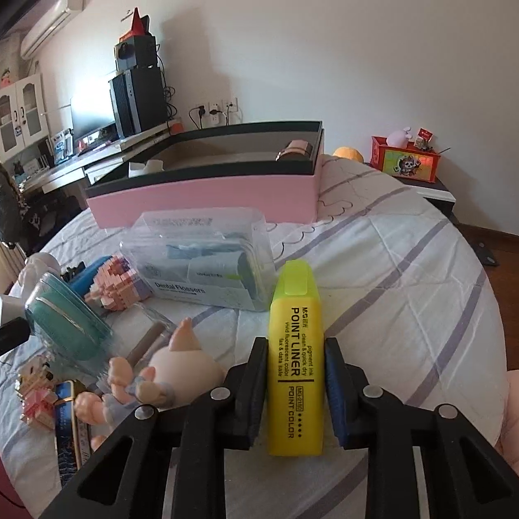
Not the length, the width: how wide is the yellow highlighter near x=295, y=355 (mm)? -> 24
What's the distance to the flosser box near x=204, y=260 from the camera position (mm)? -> 133
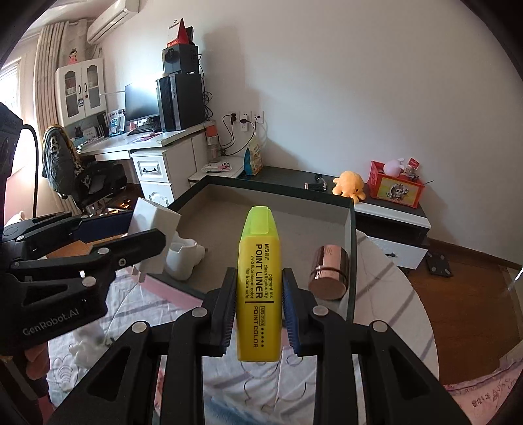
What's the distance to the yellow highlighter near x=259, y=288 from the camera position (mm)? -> 103
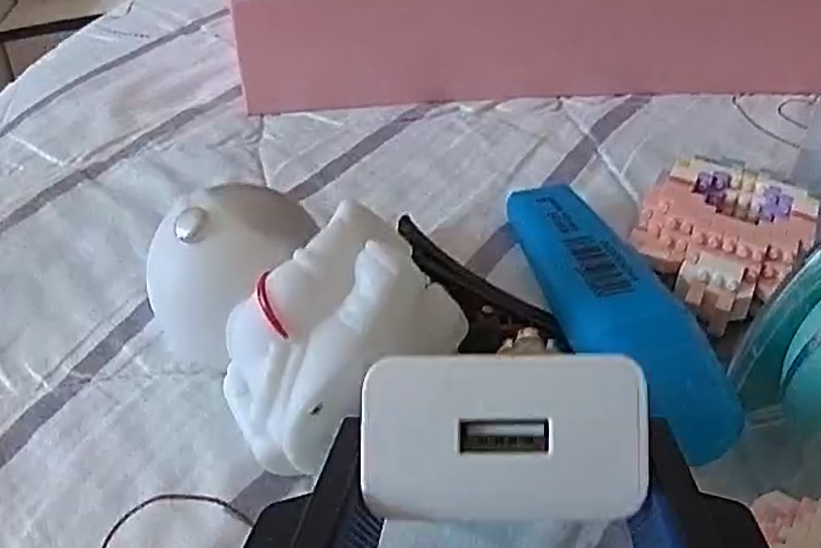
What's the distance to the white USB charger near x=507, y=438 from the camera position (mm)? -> 101
